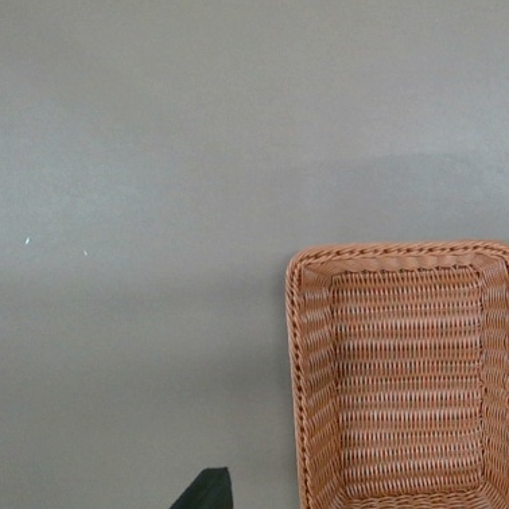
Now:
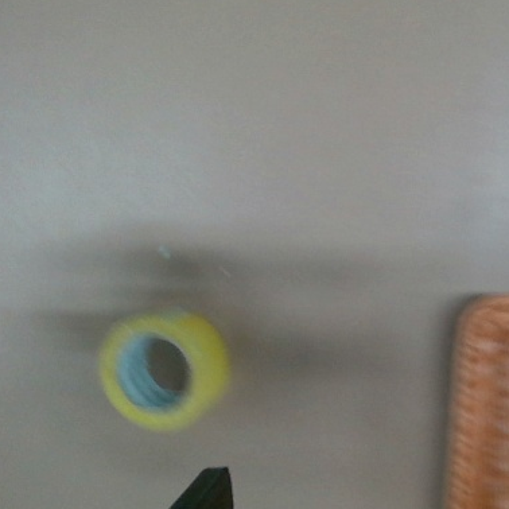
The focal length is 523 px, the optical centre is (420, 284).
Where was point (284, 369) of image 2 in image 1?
[149, 333]
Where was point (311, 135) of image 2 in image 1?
[146, 124]
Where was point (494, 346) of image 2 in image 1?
[323, 293]
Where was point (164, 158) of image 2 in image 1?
[16, 155]
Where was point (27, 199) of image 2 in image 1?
out of view
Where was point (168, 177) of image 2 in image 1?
[22, 172]
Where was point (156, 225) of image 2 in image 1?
[17, 216]
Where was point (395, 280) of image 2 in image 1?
[235, 245]
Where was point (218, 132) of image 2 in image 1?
[63, 128]
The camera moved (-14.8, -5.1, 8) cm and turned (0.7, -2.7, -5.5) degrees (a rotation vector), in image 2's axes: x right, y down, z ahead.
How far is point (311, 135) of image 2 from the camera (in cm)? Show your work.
Match in image 1: (146, 124)
Lens distortion: small
With the camera's turn undone = (146, 124) rotated by (-0.7, 2.7, 5.5) degrees = (193, 111)
Shift in x = 193 − 311 = -118 px
Pixels from centre = 193 − 420 = -227 px
Depth = (focal length × move right − pixels from centre × move ahead) / shift = (523 × (-14.8) − (-227) × 8) / (-118) = (-7740.4 − (-1816)) / (-118) = -5924.4 / (-118) = 50.2 cm
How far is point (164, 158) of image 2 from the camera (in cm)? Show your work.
Match in image 1: (16, 155)
Lens distortion: too large to triangulate
Estimated depth ≈ 50.3 cm
